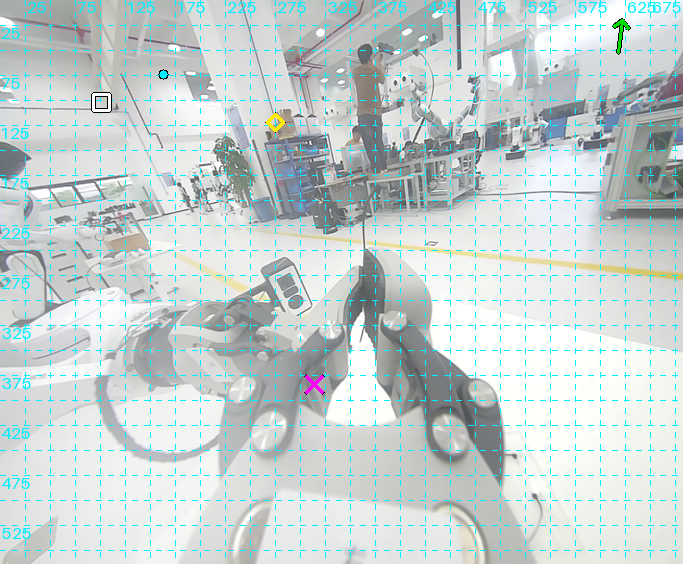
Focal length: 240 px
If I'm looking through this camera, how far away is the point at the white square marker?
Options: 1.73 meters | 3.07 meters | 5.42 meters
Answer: 5.42 meters
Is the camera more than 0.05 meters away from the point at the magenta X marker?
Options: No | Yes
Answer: Yes
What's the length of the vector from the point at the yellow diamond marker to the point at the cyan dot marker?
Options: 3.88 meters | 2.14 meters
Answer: 3.88 meters
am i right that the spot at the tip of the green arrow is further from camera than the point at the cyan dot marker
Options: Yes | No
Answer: No
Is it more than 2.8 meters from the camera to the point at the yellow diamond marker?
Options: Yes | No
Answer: Yes
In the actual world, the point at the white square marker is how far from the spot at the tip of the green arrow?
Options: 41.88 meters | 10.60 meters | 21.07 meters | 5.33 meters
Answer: 10.60 meters
